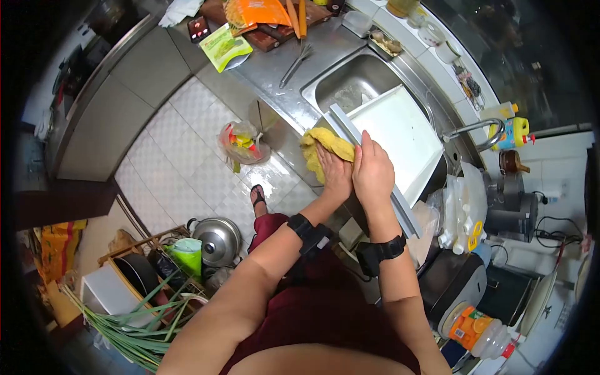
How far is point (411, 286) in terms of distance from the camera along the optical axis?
30.3 centimetres

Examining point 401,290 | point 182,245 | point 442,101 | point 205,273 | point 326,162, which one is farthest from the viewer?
point 205,273

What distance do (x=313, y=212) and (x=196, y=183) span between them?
1157 mm

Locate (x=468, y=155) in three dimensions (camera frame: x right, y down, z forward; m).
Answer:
(0.764, -0.175, 0.659)

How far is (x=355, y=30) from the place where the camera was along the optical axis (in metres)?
0.516

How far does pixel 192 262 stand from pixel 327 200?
87.3 cm

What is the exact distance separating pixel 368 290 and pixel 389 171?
332 mm

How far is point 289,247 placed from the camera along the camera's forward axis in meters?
0.358

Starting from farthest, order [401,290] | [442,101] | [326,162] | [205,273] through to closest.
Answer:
1. [205,273]
2. [442,101]
3. [326,162]
4. [401,290]

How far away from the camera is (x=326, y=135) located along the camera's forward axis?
384mm

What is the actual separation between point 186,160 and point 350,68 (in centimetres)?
121.2

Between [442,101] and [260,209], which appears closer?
[442,101]

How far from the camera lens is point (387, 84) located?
0.671 metres

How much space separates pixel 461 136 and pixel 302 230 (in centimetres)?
85.5

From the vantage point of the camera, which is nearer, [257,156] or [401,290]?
[401,290]

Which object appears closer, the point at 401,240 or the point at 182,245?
the point at 401,240

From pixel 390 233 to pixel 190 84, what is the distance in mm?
1691

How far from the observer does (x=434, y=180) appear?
633 mm

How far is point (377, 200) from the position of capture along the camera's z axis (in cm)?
32.5

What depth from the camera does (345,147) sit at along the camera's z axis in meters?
0.373

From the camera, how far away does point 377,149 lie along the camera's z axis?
340 millimetres

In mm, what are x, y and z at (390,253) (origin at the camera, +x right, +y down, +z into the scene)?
(152, 112, 316)

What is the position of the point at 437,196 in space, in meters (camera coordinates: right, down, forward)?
(0.482, 0.016, 0.597)
